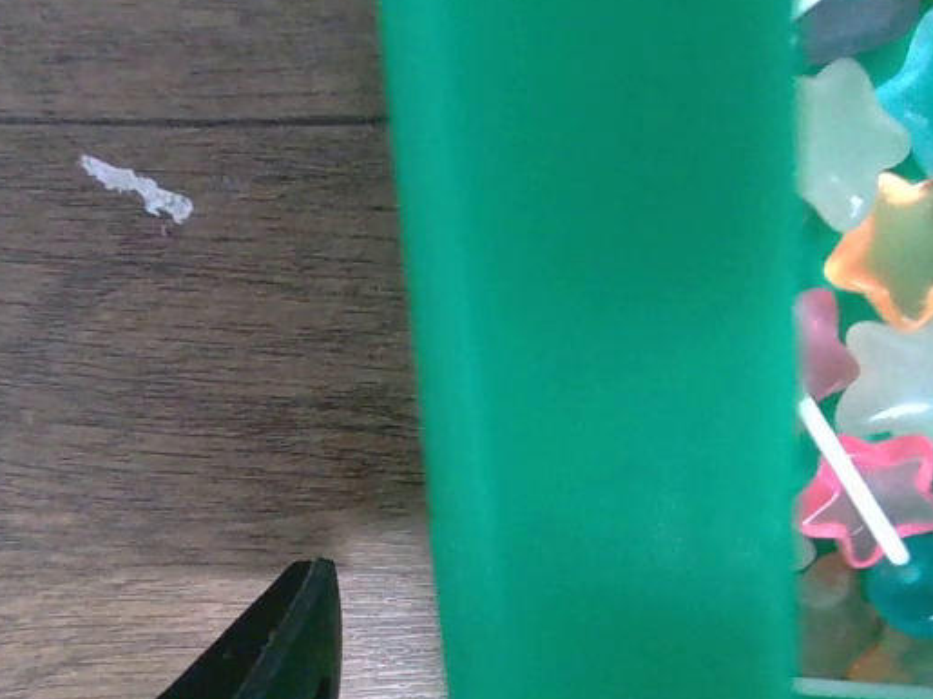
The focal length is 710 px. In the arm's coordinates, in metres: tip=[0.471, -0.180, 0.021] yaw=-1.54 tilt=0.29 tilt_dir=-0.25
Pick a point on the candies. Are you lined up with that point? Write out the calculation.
Candies: at (897, 272)
Going straight down, the gripper lands at: (446, 567)
Error right in the image: about 0.058 m
Error up in the image: about 0.043 m
Image right, in the arm's axes = (cos(yaw), sin(yaw)) = (cos(-1.54), sin(-1.54)) = (0.031, -1.000)
Image up, in the arm's axes = (-sin(yaw), cos(yaw)) = (1.000, 0.031)
Move = error right * image right + error up * image up = 0.058 * (0.031, -1.000) + 0.043 * (1.000, 0.031) = (0.045, -0.057) m
New position = tip + move = (0.471, -0.180) + (0.045, -0.057) = (0.516, -0.237) m
Length of the move = sqrt(0.045^2 + (-0.057)^2) = 0.073 m
Lined up (within 0.02 m)? 0.073 >= 0.02, so no
